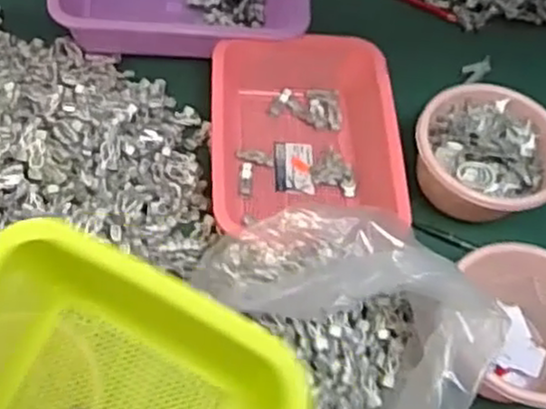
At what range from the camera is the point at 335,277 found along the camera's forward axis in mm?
573

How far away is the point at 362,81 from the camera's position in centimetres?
83.7

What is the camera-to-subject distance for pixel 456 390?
0.571 metres

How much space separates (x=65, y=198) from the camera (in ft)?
2.137

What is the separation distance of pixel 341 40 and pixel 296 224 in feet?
0.996

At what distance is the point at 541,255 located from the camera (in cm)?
71.2

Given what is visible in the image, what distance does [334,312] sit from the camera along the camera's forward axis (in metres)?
0.629

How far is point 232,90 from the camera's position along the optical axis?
79.4cm

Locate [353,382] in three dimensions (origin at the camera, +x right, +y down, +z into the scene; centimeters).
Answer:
(6.4, 15.5, 62.9)

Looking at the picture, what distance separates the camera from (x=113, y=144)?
27.23 inches

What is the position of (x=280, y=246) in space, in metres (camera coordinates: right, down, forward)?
(0.002, 0.036, 0.612)

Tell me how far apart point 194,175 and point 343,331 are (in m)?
0.249

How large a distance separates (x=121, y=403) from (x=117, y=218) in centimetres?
29.0

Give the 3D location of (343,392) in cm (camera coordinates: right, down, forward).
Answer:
(5.6, 16.2, 62.2)

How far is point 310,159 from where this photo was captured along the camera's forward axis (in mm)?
820

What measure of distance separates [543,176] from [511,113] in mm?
76
